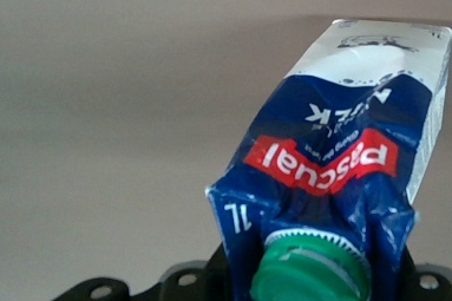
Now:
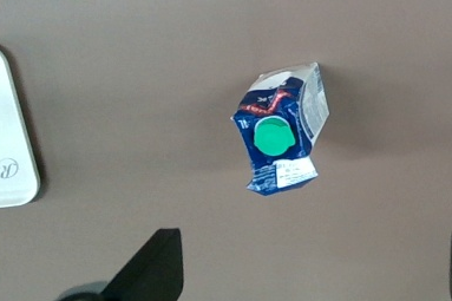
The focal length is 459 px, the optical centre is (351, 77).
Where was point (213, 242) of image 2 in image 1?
hidden
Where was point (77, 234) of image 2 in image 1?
[7, 243]
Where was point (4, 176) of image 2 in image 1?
out of view
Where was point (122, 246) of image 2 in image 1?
[76, 265]
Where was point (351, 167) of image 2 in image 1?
[436, 199]
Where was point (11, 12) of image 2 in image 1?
out of view
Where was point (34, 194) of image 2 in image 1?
out of view
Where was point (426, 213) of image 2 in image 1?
out of view
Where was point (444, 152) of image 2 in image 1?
out of view
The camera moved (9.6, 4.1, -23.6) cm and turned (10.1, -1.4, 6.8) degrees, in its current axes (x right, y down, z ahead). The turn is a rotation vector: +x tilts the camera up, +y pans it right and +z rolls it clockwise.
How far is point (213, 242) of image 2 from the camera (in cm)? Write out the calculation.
In image 1: hidden, so can't triangulate
Depth by eye ≈ 61.8 cm
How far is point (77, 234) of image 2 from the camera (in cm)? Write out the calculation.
In image 1: (7, 243)
Lens distortion: too large to triangulate
Depth by eye ≈ 61.6 cm
